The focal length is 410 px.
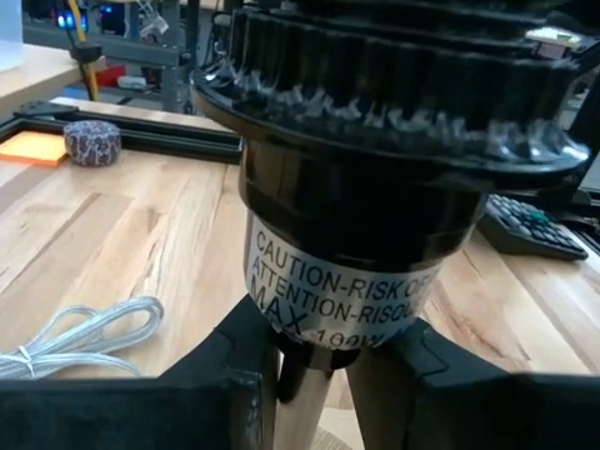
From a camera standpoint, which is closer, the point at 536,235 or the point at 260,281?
the point at 260,281

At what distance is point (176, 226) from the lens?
1.092 ft

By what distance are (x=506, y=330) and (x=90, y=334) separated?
28.7 cm

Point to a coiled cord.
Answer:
(36, 350)

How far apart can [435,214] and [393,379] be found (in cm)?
2.8

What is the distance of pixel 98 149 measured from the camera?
38.7cm

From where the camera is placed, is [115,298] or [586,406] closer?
[586,406]

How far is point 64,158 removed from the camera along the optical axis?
39.1 cm

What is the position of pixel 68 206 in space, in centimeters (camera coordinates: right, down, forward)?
(-19.1, -1.5, 32.1)

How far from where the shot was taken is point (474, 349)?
0.285 m

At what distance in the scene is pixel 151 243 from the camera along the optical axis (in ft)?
1.005

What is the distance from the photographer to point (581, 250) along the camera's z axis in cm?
42.2

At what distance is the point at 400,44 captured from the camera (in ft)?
0.158

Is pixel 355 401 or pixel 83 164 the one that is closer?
pixel 355 401

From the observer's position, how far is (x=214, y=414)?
3.6 cm

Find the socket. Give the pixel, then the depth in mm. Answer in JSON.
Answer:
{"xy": [360, 251], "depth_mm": 60}

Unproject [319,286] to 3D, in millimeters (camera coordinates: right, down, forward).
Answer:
(3, 10, 64)

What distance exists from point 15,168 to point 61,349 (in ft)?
0.757

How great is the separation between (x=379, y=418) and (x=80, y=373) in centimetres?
19.2
